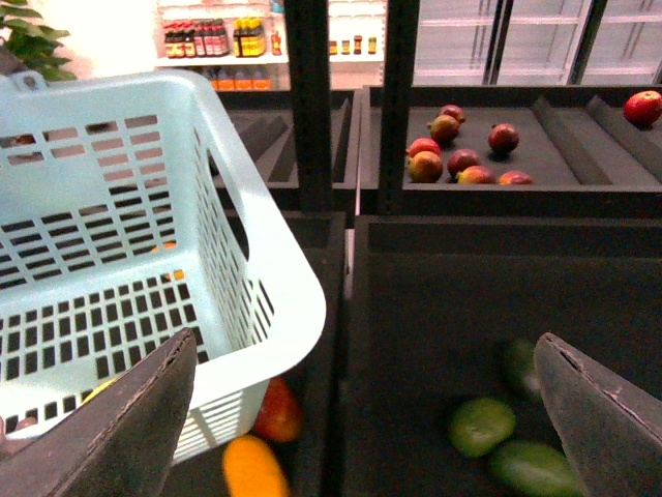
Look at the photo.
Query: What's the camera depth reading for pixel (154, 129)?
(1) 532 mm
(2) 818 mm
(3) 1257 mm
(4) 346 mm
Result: 4
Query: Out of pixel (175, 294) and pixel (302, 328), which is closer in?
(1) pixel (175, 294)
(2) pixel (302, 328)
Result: 2
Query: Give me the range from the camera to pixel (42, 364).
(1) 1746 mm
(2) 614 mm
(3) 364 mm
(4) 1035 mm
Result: 3
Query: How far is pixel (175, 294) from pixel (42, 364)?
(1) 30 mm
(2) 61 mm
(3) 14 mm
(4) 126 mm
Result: 4
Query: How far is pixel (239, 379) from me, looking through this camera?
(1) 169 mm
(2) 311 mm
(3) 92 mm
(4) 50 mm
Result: 1
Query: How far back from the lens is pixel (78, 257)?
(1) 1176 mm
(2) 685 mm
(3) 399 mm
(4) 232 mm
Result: 3
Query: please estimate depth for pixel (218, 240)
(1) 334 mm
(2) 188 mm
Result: 1
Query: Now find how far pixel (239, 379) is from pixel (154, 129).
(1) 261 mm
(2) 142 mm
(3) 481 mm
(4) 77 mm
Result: 1
